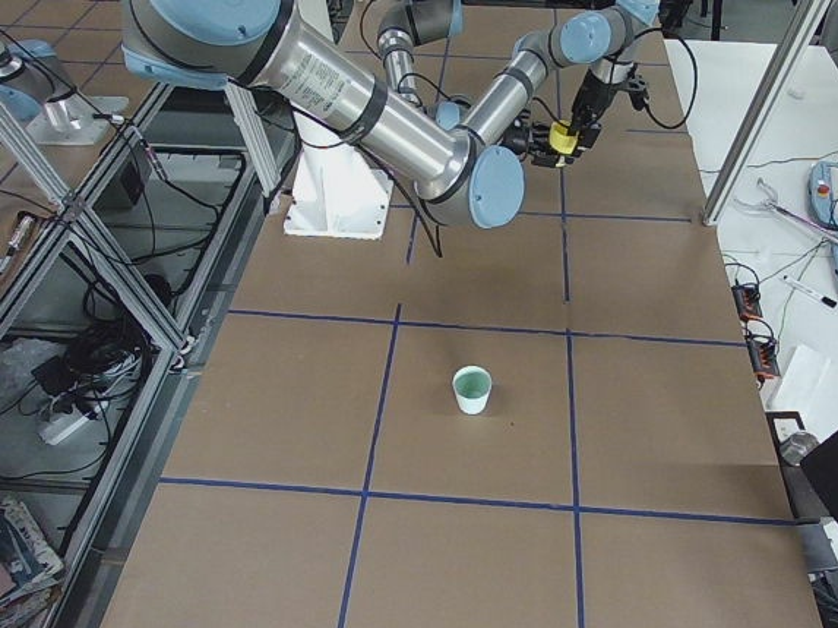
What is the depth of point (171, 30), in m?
0.556
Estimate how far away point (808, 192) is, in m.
1.650
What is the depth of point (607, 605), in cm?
91.3
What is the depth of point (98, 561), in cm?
173.9
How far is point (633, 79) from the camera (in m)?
1.110
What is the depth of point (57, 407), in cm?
192.6
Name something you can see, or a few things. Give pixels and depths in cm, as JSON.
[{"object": "orange black connector strip", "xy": [762, 352], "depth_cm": 128.1}, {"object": "aluminium frame post", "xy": [791, 53], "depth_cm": 105.6}, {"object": "stack of magazines", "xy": [29, 568], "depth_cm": 151.8}]
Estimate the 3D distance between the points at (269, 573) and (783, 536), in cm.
91.6
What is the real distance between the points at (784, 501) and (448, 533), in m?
0.635
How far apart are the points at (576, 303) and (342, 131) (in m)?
0.747
